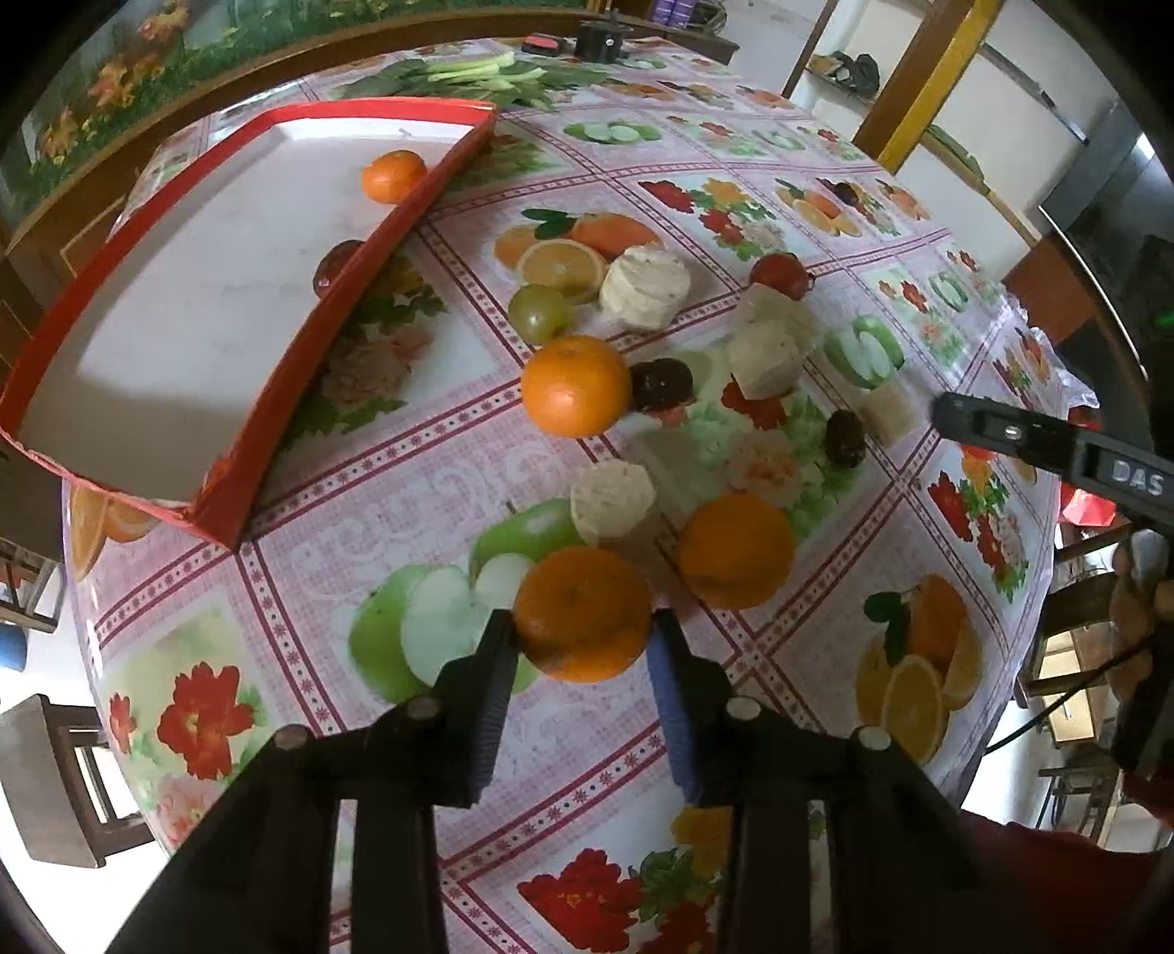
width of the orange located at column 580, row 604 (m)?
0.034 metres.
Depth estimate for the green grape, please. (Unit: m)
0.152 metres.
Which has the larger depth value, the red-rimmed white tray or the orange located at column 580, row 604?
The red-rimmed white tray.
